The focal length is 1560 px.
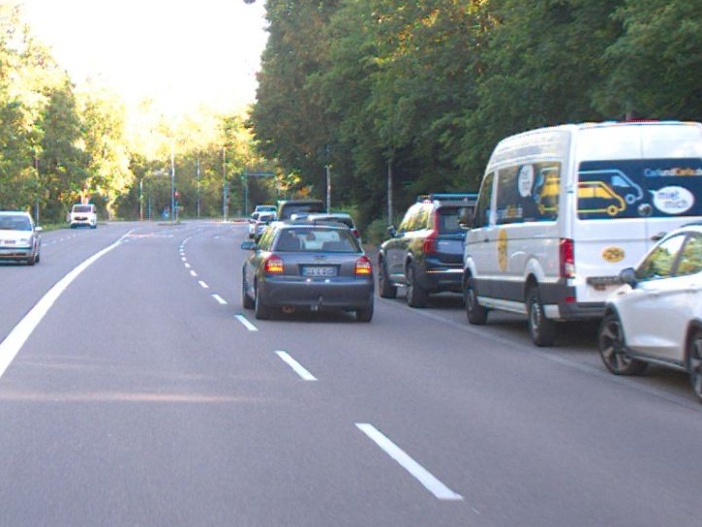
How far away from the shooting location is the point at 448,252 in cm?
2608

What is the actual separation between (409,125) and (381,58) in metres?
6.81

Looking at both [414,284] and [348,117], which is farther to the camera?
[348,117]

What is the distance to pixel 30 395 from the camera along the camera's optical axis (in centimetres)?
1262

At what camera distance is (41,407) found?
1189cm

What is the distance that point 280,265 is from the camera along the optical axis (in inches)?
850

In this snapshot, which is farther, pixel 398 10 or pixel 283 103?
pixel 283 103

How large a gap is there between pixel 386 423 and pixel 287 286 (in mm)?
10192

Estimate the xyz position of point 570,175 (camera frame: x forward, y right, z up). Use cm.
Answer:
(1852, 252, 98)

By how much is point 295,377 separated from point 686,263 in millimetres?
3655

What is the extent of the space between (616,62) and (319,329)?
31.8ft

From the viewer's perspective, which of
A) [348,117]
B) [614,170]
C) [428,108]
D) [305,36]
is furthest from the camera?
[305,36]

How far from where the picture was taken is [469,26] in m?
51.6

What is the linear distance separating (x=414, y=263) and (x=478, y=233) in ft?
14.6

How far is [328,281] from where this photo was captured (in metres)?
21.6

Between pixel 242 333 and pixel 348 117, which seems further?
pixel 348 117

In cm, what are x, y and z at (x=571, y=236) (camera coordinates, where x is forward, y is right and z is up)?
(1818, 248, 30)

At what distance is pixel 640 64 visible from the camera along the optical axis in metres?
24.7

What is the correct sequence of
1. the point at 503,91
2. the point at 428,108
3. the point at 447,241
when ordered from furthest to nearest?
the point at 428,108
the point at 503,91
the point at 447,241

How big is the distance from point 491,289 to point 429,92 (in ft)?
71.3

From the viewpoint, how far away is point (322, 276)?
70.9ft

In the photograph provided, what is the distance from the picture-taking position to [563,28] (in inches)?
1065

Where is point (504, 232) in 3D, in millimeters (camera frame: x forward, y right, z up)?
(21117, 2022, 389)
